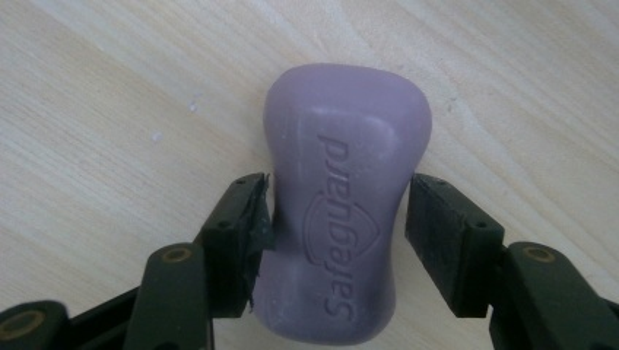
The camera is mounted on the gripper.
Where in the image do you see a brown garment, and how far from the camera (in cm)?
No brown garment in view.
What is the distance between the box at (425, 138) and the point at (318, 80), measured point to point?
Not in this picture.
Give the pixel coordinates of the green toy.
Not found.
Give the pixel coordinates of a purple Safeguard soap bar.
(343, 197)
